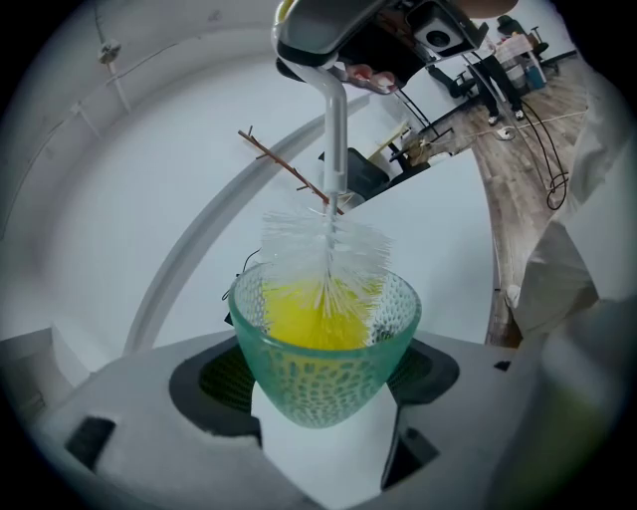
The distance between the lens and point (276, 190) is 116 centimeters.
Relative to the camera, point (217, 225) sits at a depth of 94 centimeters.
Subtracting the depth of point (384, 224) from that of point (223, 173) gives 41 centimeters.
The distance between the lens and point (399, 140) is 211 centimeters.
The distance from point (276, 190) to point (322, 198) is 40 centimeters.
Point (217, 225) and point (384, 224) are 106 centimeters apart.
